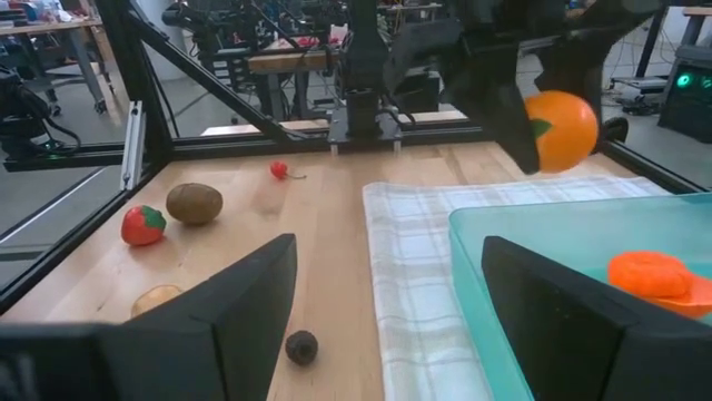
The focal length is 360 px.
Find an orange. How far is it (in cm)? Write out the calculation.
Position in the image: (562, 127)
Edges: (556, 90), (573, 166)
Size in pixels = sqrt((573 - 556)**2 + (166 - 90)**2) = 78 px
True size ~ 4.9 cm
Depth = focal length * true size / size in pixels = 360 * 4.9 / 78 = 22.6 cm
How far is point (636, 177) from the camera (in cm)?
46.6
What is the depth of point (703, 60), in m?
2.588
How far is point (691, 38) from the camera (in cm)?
290.3
